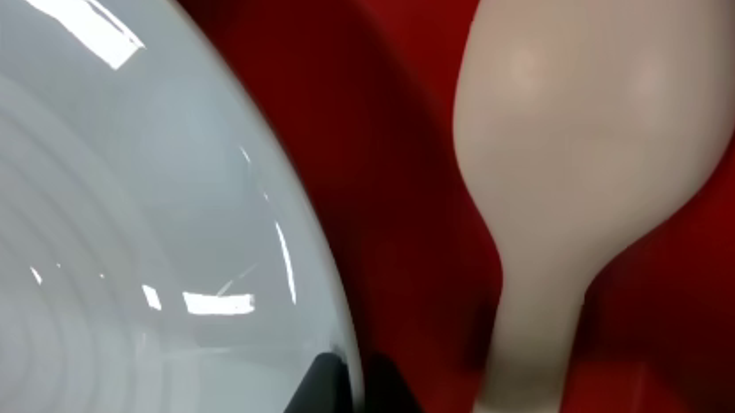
**Estimate the camera's range to point (153, 296).**
approximately 0.112m

**I need to know if point (29, 32) is closer than 0.04m to the camera.**
nope

**Estimate how far point (638, 243) lies from point (273, 263) in the physical scene.**
approximately 0.060m

**How much farther from the camera is point (94, 323) than point (638, 243)?**
approximately 0.029m

**Give an estimate of the distance between point (137, 149) and point (181, 128).**
approximately 0.010m

**How far into the scene is point (273, 263), counting from the camera?**
approximately 0.104m

**Say how far point (153, 296) is from point (29, 32).**
approximately 0.053m

